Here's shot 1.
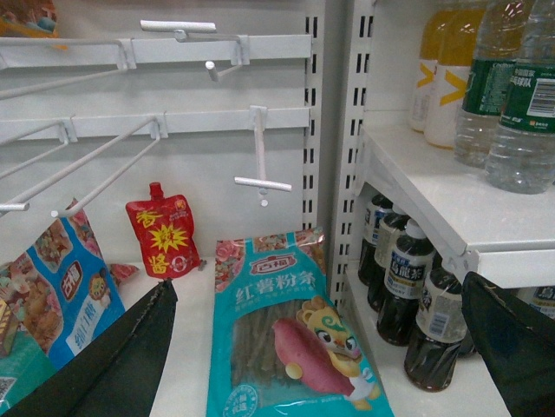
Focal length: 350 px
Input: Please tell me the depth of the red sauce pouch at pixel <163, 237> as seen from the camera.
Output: 579 mm
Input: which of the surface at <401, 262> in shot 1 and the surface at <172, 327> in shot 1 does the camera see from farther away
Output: the surface at <401, 262> in shot 1
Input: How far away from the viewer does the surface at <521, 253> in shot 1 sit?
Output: 264 mm
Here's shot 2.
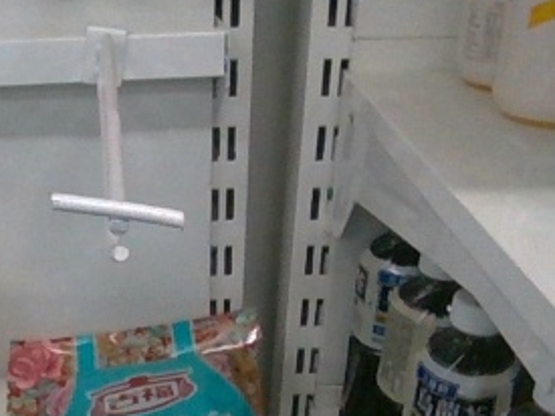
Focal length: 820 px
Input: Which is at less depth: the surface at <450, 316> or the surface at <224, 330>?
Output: the surface at <450, 316>
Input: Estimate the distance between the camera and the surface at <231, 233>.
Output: 641 mm
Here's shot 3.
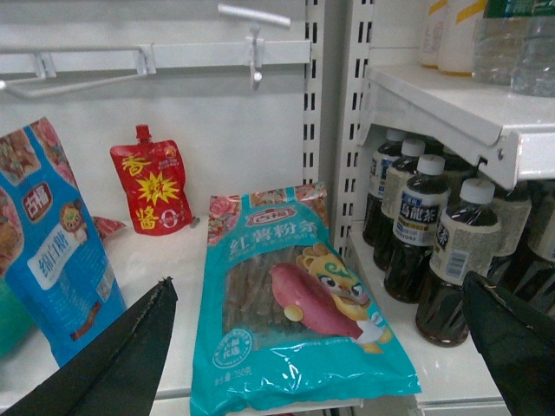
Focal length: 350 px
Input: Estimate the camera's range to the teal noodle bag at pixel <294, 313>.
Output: 349 mm
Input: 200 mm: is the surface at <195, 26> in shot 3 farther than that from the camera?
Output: yes
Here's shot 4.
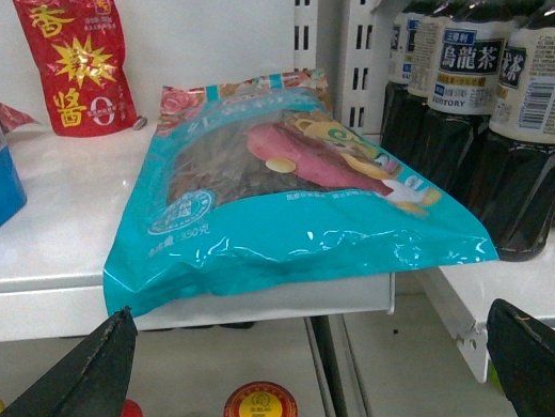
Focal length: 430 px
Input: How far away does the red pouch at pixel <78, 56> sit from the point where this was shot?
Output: 458 mm
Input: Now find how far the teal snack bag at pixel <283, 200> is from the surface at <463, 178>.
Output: 233 mm
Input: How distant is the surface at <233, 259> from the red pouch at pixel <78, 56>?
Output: 360 mm
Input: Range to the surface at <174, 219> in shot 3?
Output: 563 mm
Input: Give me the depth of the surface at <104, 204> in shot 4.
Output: 334 mm
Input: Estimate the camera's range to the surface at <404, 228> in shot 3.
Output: 446 mm
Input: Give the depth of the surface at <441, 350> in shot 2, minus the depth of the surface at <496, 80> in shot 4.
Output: 128 mm
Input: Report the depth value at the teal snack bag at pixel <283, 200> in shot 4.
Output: 241 mm
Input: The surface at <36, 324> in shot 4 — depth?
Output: 245 mm
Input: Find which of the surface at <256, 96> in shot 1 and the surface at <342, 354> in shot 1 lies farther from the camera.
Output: the surface at <256, 96> in shot 1
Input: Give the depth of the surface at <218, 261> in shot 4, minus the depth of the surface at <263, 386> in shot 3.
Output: -82 mm
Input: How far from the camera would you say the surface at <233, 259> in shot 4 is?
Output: 217 mm
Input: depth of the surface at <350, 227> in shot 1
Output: 673 mm
